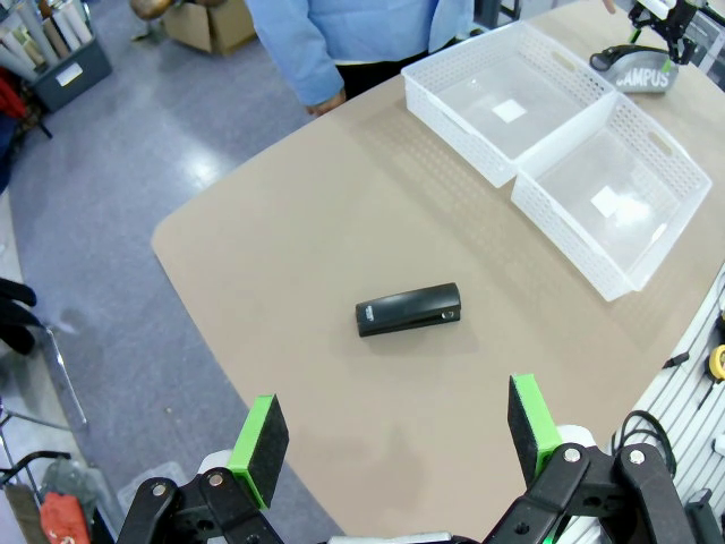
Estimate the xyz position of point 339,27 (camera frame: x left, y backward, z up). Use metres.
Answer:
(0.045, -0.629, 0.441)

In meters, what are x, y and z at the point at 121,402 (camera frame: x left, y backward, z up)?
(0.920, -1.318, -0.470)

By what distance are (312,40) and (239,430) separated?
1.195 metres

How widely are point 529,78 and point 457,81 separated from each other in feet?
0.469

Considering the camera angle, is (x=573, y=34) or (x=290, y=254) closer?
(x=290, y=254)

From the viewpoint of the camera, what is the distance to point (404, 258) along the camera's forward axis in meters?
0.505

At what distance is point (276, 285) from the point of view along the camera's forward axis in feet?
1.629

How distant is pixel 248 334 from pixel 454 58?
507 mm

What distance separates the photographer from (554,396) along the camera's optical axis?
0.436 meters

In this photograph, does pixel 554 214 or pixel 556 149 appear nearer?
pixel 554 214

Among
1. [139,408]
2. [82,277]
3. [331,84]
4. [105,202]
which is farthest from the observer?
[105,202]

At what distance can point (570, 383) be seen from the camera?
0.440 m

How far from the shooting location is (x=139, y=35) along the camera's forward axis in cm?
219.6

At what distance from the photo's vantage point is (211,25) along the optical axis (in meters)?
1.818

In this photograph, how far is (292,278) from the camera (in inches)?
19.66

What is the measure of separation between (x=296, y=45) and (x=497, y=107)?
0.342 m

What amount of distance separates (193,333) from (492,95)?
1.283 m

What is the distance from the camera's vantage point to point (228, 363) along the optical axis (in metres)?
0.461

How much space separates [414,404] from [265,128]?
167.6cm

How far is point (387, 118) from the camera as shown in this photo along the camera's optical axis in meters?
0.592

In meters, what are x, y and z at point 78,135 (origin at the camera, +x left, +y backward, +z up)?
(1.670, -1.884, 0.836)

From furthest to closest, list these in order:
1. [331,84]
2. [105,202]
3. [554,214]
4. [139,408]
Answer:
[105,202] > [139,408] > [331,84] > [554,214]
